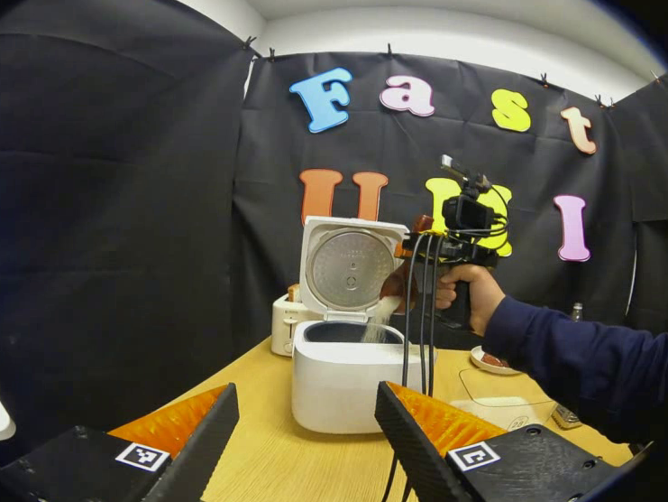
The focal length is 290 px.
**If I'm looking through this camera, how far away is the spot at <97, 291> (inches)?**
Approximately 22.4 inches

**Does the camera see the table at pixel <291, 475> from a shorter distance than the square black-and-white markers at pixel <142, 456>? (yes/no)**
No

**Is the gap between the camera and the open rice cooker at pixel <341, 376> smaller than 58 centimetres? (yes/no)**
Yes

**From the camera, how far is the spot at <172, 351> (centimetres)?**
Approximately 78.0 centimetres

